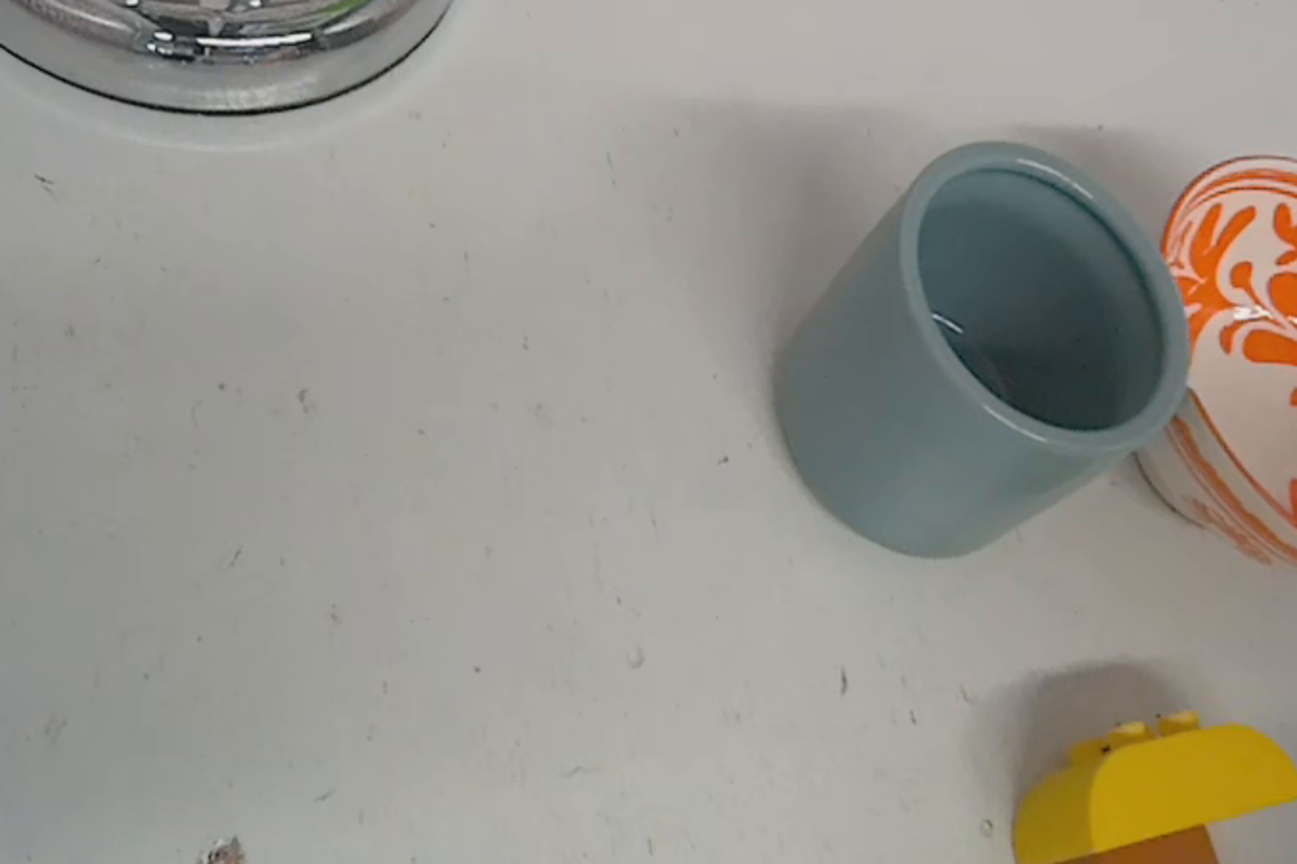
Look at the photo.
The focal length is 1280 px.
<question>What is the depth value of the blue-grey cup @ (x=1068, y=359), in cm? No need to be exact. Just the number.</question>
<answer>32</answer>
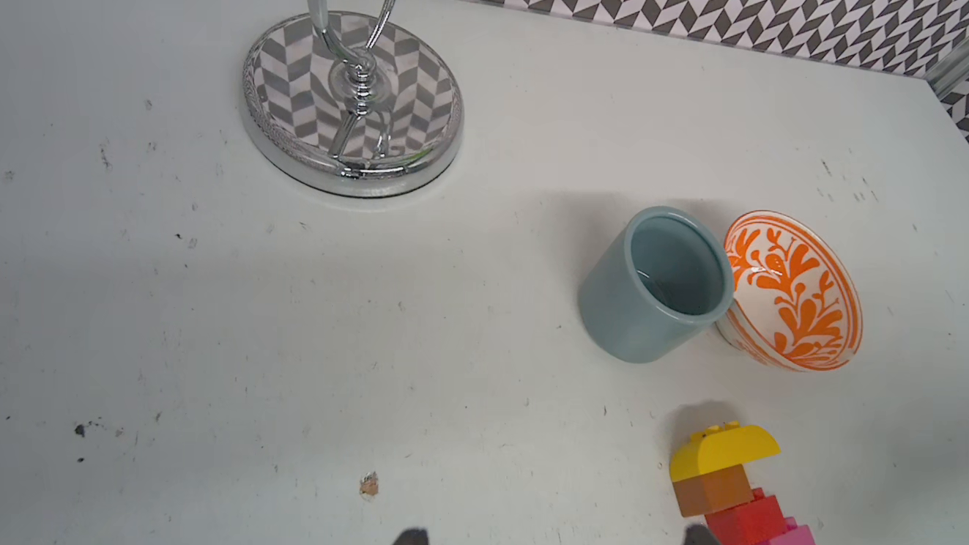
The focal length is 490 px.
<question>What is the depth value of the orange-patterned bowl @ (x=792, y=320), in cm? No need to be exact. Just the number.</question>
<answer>38</answer>
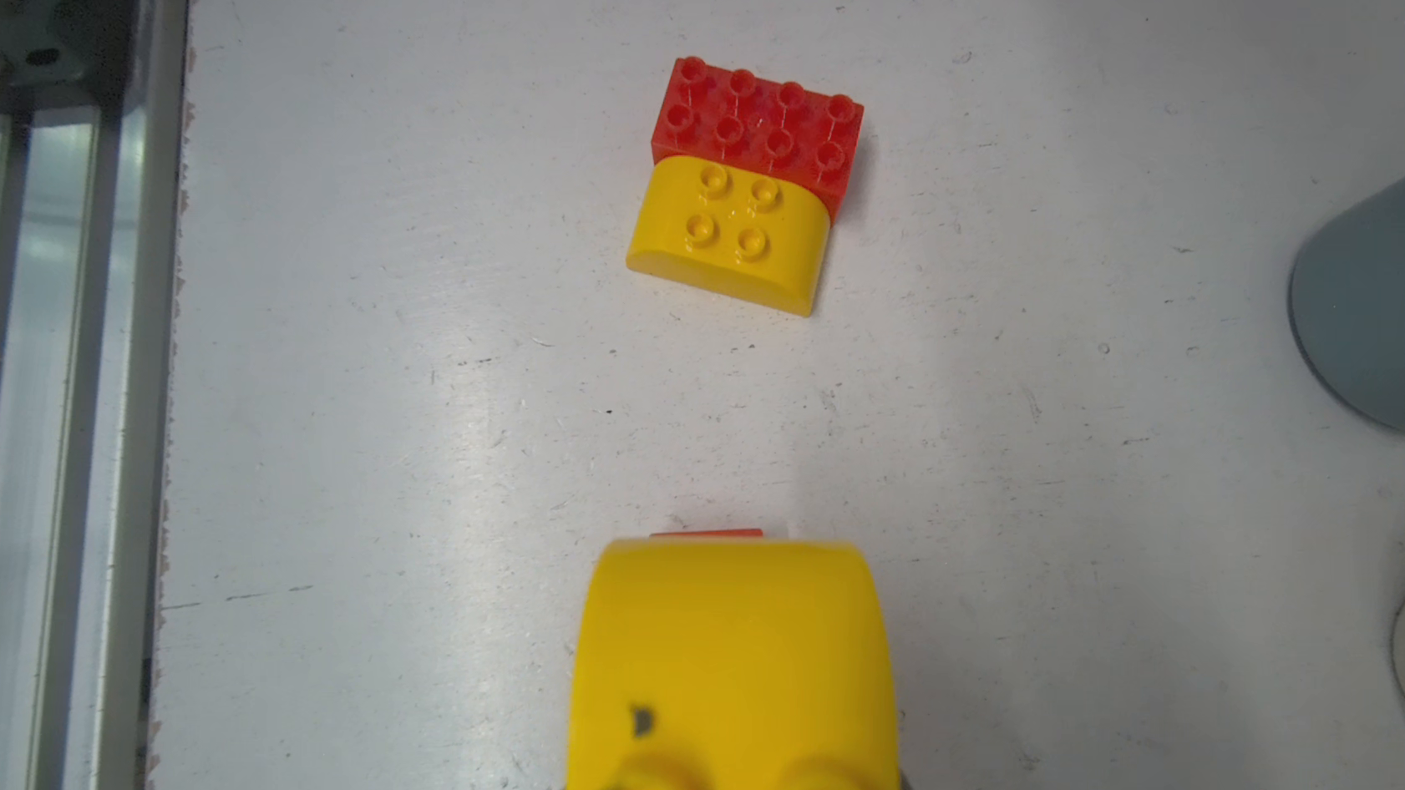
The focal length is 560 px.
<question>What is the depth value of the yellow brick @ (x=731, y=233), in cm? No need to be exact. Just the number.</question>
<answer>17</answer>
